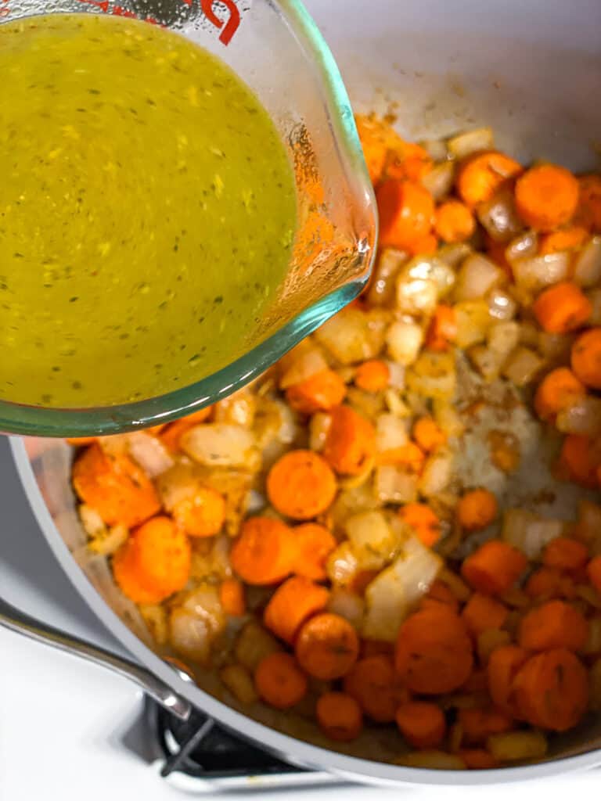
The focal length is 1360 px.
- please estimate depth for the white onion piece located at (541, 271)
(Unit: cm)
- 48.0 centimeters
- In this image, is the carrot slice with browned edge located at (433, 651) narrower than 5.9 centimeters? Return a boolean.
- True
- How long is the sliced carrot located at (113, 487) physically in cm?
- 3.0 centimeters
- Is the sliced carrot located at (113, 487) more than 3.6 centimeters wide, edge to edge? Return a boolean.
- False
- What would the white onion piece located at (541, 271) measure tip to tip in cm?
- 2.0 centimeters
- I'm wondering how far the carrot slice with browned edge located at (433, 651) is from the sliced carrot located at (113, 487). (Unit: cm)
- 11.4 centimeters
